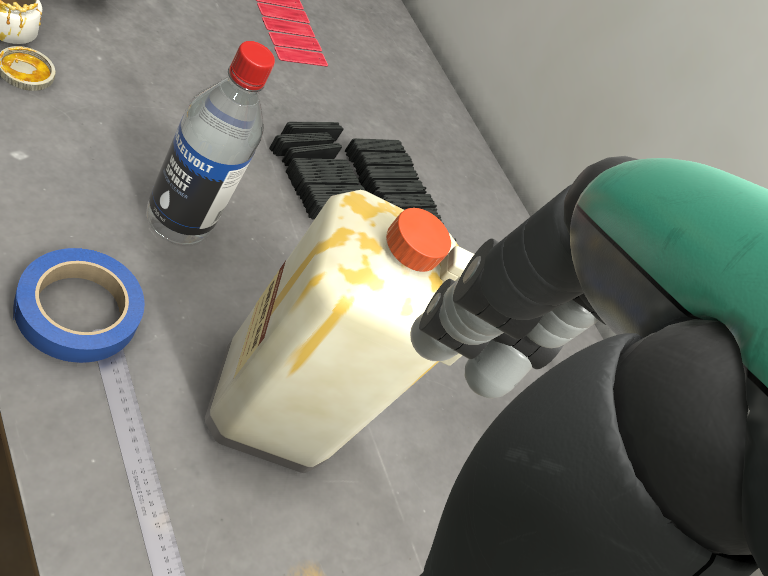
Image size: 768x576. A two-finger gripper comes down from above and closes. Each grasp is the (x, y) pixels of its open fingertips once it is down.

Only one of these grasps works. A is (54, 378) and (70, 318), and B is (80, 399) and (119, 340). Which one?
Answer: A

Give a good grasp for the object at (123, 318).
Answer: [[105, 316], [148, 329]]

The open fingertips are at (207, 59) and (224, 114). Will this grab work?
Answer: No

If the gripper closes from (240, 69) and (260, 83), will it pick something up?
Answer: No

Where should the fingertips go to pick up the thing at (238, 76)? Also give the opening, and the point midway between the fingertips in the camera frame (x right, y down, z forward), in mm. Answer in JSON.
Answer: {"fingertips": [[217, 64], [274, 94]], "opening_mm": 57, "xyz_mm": [-126, -191, 675]}

